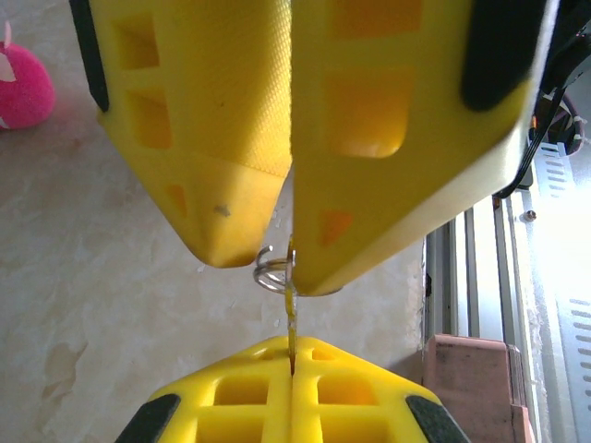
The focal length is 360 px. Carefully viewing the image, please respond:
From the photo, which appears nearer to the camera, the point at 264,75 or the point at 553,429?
the point at 264,75

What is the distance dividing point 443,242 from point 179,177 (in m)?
0.325

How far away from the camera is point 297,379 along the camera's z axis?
6.9 centimetres

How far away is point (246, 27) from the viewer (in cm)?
6.4

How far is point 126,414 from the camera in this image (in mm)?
264

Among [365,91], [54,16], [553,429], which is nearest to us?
[365,91]

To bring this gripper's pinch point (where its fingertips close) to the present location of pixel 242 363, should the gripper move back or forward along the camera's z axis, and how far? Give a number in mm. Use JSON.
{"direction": "back", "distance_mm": 17}

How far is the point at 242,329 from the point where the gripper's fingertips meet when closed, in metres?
0.212

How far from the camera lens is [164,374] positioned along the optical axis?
27.7cm

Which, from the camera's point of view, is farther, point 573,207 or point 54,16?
point 54,16

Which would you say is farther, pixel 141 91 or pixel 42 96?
pixel 42 96

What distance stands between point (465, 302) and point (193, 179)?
12.41 inches

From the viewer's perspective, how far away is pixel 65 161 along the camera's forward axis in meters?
0.359

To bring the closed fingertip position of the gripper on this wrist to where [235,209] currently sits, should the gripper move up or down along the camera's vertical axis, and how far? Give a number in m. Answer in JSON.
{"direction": "up", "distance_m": 0.037}

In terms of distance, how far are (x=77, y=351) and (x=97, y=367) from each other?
0.022m

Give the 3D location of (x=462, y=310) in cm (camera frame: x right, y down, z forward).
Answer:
(15.0, 7.5, 31.3)

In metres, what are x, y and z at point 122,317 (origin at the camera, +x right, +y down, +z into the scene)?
(-0.136, 0.076, 0.295)

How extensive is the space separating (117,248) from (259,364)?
0.285 m

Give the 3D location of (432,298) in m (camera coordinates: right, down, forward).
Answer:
(0.125, 0.065, 0.317)

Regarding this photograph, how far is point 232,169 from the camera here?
2.66 inches

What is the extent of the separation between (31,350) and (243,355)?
0.931ft

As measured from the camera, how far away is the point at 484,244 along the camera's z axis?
343 millimetres

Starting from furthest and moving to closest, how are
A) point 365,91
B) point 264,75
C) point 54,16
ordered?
point 54,16 → point 264,75 → point 365,91

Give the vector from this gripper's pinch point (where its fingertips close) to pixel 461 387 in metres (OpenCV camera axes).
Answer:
(0.112, 0.073, 0.142)

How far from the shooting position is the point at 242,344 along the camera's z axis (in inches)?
11.42

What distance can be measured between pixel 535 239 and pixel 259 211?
1.198ft

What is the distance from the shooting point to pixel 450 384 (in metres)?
0.239
